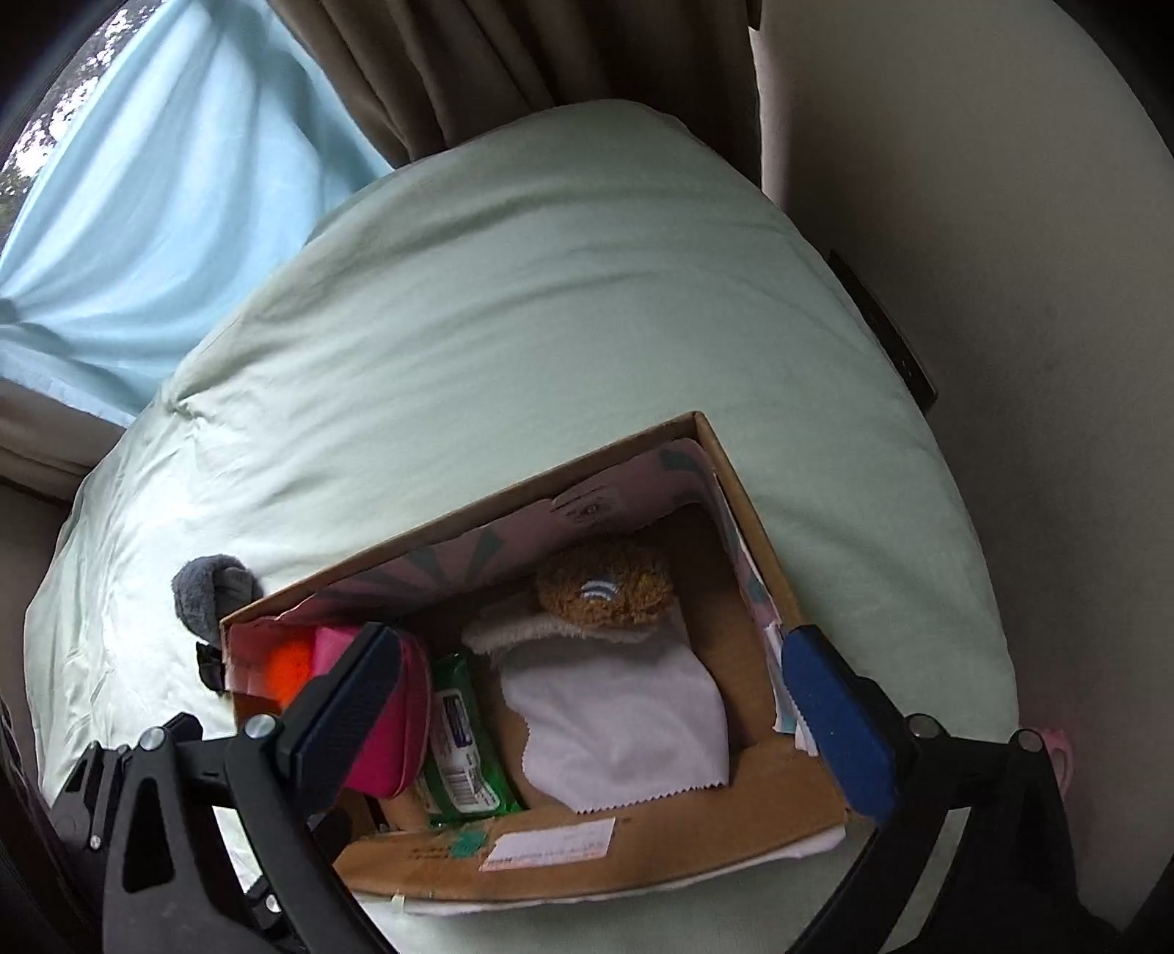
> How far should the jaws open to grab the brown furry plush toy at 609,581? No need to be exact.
4 cm
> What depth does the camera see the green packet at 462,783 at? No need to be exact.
22 cm
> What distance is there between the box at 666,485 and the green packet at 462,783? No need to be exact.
20 cm
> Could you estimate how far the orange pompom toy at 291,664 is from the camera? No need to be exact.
22 cm
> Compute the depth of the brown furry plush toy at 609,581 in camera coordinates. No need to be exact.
21 cm
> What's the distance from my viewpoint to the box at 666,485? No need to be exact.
21 cm
